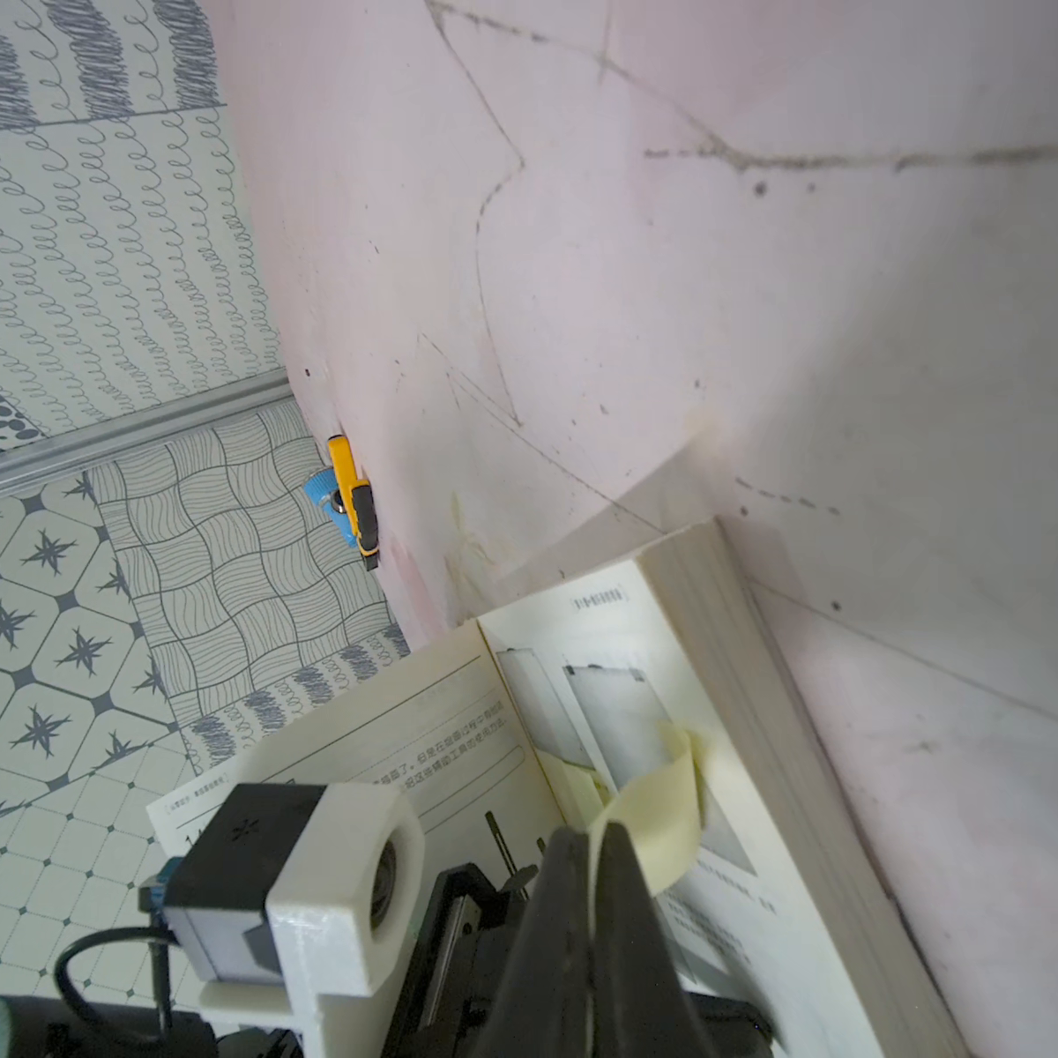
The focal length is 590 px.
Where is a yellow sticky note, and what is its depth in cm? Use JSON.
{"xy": [659, 805], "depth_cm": 12.3}
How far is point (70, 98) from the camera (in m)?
0.391
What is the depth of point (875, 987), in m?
0.109
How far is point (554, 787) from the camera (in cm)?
25.4
